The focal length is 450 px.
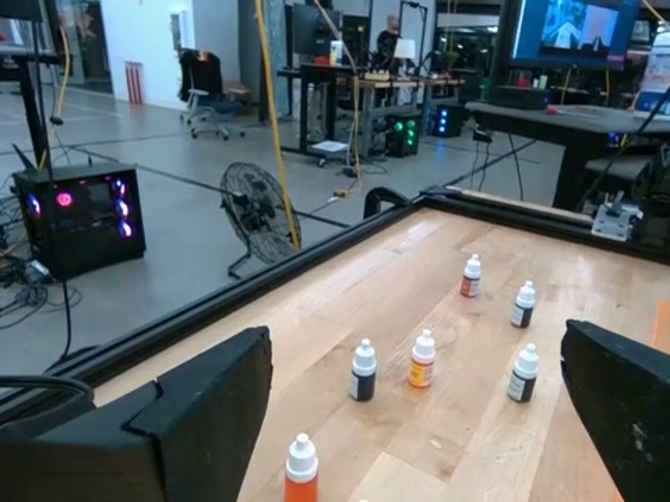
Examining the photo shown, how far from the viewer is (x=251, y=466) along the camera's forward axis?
0.969 feet

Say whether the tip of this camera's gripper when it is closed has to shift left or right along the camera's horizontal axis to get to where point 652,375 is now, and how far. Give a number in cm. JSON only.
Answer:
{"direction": "right", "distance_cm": 3.4}

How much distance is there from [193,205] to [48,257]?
1.068 metres

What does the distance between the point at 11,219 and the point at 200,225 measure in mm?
900

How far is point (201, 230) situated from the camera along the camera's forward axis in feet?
8.618

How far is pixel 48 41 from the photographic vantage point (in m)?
2.366

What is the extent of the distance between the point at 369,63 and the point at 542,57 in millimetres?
2625

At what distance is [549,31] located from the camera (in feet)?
3.708

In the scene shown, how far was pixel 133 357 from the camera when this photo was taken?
0.380 meters

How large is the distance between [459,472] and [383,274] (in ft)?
0.947

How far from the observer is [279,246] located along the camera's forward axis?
2.124 metres

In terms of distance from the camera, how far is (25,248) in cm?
224.9

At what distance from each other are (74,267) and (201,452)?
7.630 feet

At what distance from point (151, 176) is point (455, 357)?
3.519 metres

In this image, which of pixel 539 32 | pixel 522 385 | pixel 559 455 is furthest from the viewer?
pixel 539 32

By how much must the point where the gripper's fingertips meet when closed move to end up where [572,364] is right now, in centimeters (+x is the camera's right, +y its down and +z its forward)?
(3.3, 0.5, -1.3)

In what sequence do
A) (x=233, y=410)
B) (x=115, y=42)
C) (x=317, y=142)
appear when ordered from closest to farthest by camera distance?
(x=233, y=410)
(x=317, y=142)
(x=115, y=42)

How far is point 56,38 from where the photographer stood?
8.116ft

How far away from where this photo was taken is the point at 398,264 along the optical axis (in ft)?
1.910

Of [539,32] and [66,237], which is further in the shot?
[66,237]

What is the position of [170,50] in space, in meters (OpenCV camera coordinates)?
(-1.751, -2.152, 5.012)

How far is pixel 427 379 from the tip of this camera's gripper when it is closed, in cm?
27.7

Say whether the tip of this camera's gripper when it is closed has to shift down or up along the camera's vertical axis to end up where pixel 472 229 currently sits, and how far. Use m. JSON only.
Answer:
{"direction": "up", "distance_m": 0.055}

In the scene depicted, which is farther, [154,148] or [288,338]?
[154,148]

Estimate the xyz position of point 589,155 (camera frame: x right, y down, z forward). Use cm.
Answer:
(57.7, -21.7, 97.6)

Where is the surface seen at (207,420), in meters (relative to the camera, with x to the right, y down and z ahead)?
(-0.020, 0.027, 0.074)

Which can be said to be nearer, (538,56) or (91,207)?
(538,56)
